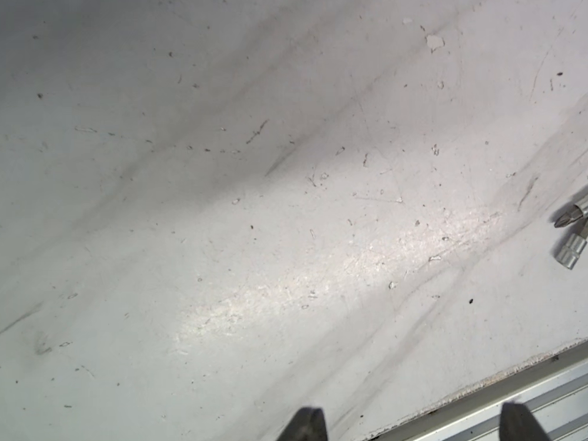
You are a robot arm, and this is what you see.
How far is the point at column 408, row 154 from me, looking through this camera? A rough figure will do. 184 mm
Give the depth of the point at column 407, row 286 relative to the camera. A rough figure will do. 204 mm
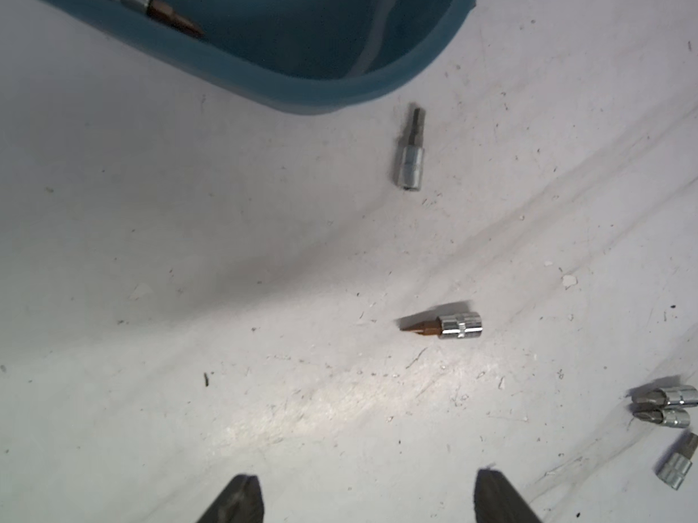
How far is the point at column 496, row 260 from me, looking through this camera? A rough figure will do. 187 mm
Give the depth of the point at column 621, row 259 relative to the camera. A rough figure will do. 202 mm
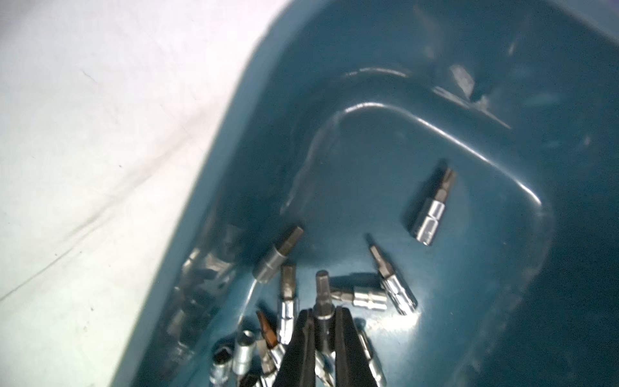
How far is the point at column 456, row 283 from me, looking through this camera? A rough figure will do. 120 mm
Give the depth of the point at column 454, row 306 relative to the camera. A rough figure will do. 122 mm
